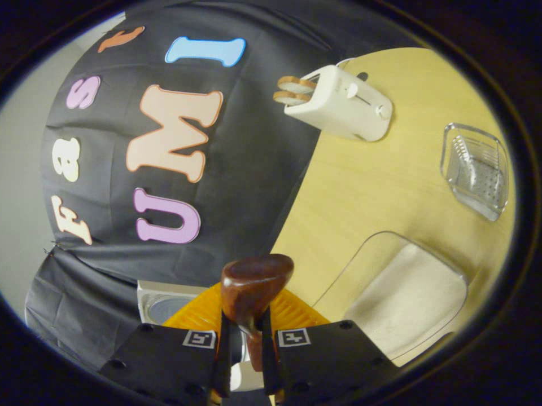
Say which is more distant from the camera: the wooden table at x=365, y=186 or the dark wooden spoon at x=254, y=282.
the wooden table

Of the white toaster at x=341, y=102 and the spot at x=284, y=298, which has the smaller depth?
the spot at x=284, y=298

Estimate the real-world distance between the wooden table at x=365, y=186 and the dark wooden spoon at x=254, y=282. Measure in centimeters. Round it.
38cm

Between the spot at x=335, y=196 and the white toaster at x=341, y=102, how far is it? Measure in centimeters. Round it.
27cm

